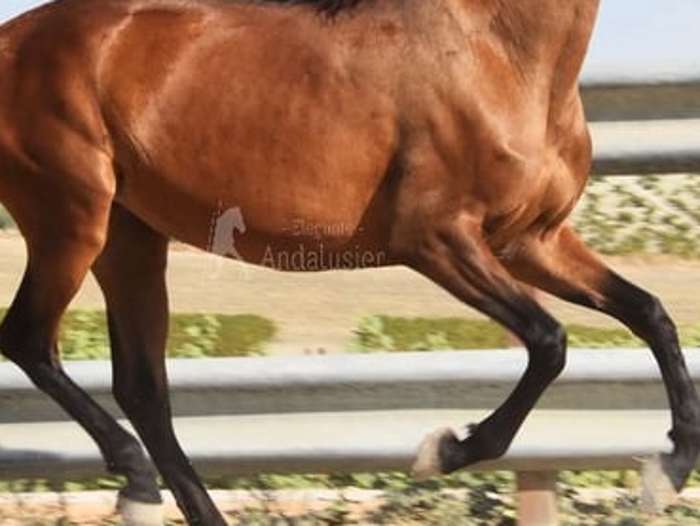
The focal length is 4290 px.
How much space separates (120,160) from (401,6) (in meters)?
0.83

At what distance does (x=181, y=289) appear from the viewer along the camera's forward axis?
1602 cm

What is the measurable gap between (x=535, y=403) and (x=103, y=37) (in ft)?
4.92

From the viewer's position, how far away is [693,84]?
452 inches

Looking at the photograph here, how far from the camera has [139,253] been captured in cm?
1148

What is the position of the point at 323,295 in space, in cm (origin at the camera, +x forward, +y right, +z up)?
(1616, -10, -12)

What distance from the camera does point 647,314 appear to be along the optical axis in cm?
1073

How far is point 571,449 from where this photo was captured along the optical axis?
11.1 m

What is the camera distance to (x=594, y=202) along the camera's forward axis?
1602cm

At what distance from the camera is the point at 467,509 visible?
11677 millimetres

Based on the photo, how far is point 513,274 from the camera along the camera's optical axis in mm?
11065

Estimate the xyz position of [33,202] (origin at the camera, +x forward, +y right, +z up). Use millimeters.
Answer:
(11091, -819, 157)

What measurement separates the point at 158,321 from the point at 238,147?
2.34 feet

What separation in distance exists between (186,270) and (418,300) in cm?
91

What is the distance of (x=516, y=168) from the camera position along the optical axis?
34.6 feet

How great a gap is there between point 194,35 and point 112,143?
35 cm

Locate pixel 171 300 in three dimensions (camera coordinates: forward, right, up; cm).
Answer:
(1594, -66, -14)

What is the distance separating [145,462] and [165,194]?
2.25 ft
